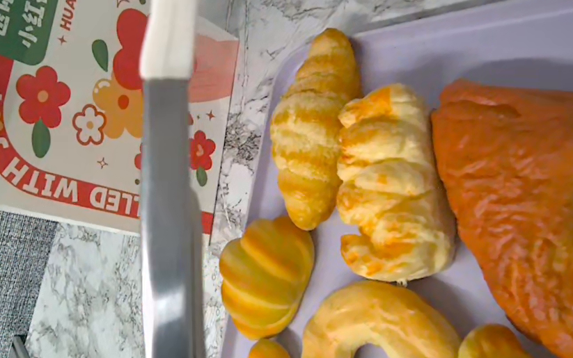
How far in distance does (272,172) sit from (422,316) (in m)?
0.175

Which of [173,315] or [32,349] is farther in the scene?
[32,349]

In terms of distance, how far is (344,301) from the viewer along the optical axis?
31.1 centimetres

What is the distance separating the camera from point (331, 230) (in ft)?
1.186

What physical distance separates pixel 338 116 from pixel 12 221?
0.681 metres

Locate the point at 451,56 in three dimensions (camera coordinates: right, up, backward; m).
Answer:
(0.100, 0.074, -0.327)

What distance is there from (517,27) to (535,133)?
0.090 metres

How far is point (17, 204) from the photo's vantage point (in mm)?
327

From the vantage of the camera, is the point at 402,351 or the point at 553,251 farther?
the point at 402,351

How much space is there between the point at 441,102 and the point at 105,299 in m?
0.471

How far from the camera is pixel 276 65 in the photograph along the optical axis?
0.445 metres

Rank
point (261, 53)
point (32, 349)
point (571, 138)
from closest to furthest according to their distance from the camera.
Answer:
point (571, 138) < point (261, 53) < point (32, 349)

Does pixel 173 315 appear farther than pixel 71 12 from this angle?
No

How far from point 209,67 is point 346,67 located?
163 mm

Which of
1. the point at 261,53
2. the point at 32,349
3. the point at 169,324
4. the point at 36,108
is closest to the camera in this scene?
the point at 169,324

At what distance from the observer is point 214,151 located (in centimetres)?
46.7

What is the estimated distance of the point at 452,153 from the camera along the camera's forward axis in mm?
272

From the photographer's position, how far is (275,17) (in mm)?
462

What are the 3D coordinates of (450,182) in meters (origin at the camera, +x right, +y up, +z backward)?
(0.082, -0.001, -0.273)

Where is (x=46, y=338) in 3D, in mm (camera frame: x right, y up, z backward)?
(-379, -237, -683)

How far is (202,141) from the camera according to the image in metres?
0.459

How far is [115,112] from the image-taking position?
1.273 ft

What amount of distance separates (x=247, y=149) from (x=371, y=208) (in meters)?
0.186
